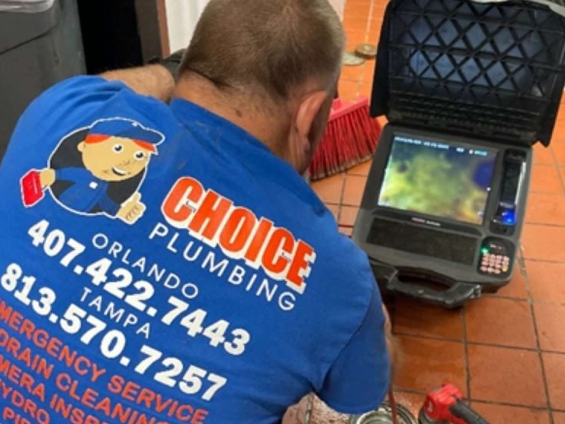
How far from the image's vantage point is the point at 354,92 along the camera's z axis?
2.43 metres

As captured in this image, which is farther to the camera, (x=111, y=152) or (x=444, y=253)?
(x=444, y=253)

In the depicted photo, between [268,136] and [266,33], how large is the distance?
0.12 meters

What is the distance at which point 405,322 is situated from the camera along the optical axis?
59.7 inches

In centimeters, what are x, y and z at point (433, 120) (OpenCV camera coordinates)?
(37, -22, 155)

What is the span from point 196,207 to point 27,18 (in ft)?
2.44

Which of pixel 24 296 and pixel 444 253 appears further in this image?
pixel 444 253

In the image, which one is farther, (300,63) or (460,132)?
(460,132)

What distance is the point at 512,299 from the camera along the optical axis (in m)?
1.59

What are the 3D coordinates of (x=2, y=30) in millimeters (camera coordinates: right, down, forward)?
(-518, -335, 1199)

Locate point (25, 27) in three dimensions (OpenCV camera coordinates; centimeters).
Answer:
(-48, -34, 120)

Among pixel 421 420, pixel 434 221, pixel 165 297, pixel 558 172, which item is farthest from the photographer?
pixel 558 172

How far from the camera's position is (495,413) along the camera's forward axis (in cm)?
131

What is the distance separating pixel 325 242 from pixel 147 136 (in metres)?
0.22

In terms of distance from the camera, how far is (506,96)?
4.68ft

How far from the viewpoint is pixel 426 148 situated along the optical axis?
156 centimetres

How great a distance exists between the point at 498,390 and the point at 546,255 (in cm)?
51

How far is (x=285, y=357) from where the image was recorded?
667 mm

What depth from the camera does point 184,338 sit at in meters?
0.65

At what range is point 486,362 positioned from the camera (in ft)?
4.68

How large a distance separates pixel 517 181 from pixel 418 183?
23cm

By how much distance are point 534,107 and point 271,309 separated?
1.02 m

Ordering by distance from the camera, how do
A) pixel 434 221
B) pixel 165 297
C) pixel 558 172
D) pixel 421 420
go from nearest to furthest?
pixel 165 297 → pixel 421 420 → pixel 434 221 → pixel 558 172
